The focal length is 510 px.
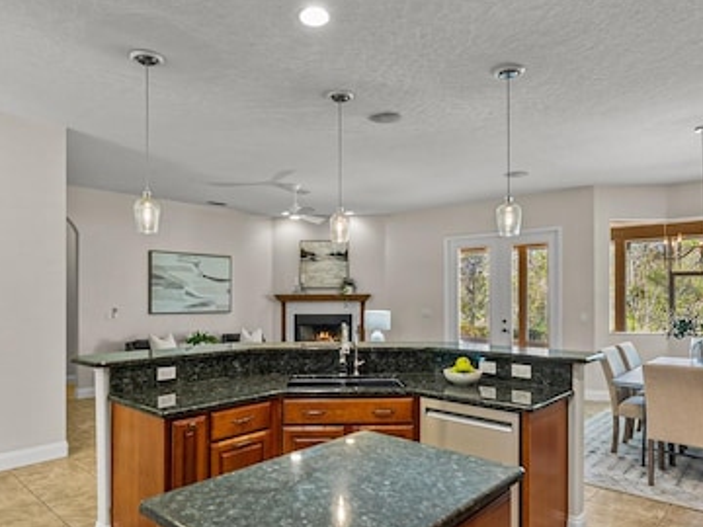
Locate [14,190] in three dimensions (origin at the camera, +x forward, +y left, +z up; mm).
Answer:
(3947, 2642, 552)

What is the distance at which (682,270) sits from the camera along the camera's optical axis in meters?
6.70

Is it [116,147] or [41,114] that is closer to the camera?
[41,114]

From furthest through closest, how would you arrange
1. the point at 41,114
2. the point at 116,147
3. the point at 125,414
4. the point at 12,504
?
1. the point at 116,147
2. the point at 41,114
3. the point at 12,504
4. the point at 125,414

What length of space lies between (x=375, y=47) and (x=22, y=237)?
3055 millimetres

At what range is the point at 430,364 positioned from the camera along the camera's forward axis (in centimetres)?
366

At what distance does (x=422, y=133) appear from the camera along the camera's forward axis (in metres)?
4.61

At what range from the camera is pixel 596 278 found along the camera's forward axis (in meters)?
6.78

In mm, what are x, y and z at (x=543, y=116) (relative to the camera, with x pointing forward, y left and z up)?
(4177, -1472, 1107)

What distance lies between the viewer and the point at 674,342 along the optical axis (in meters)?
6.61

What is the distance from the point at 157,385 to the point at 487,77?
2.81m

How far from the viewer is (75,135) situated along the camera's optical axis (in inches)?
176

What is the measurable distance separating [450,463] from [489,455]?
119cm

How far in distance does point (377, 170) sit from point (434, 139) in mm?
1227

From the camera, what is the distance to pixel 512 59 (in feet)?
10.5

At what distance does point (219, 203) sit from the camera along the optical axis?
785 centimetres

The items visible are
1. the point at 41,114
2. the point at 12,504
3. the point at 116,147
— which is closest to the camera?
the point at 12,504

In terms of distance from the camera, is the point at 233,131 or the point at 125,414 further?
the point at 233,131

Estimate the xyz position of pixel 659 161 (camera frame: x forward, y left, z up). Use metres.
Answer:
(5.61, -3.17, 1.02)

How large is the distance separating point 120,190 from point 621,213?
6.65 m

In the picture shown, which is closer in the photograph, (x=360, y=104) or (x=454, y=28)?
(x=454, y=28)

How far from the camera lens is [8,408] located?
3.81 meters

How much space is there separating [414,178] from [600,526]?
13.9 feet
